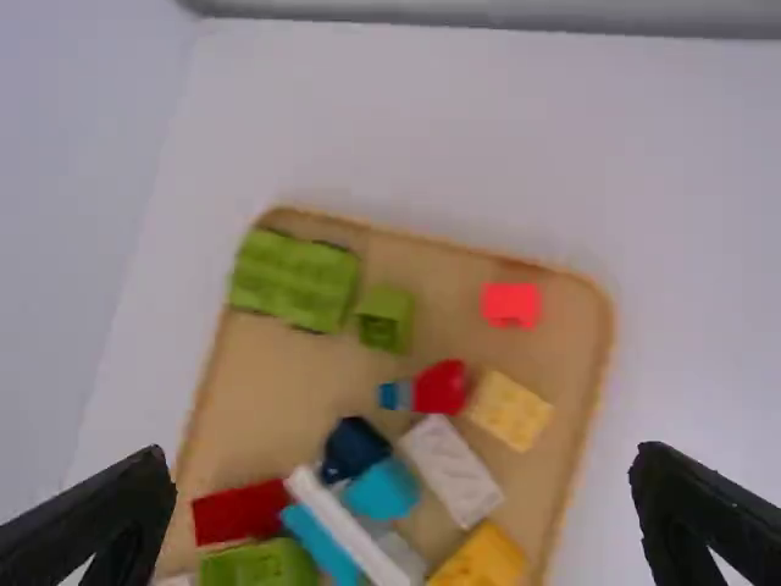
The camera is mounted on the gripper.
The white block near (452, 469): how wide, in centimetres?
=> The white block near (452, 469): about 3.6 centimetres.
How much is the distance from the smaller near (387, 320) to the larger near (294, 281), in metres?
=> They're about 0.073 metres apart.
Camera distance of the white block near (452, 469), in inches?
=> Estimated at 11.3 inches.
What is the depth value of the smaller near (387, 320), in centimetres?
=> The depth is 30.4 centimetres.
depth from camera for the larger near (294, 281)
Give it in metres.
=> Looks like 0.328 metres.
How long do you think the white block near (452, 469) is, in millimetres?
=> 67 millimetres or so.
